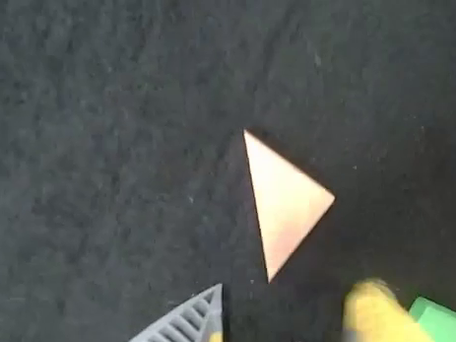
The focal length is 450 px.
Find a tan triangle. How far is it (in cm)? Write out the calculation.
Pixel: (292, 202)
Endpoints: (256, 206), (331, 193)
Apparent span = sqrt((331 - 256)^2 + (206 - 193)^2) = 76 px
True span: about 2.4 cm
Depth = focal length * true span / apparent span = 450 * 2.4 / 76 = 14.2 cm
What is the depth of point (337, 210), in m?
0.15
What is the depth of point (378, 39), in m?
0.13
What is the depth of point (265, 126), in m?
0.14
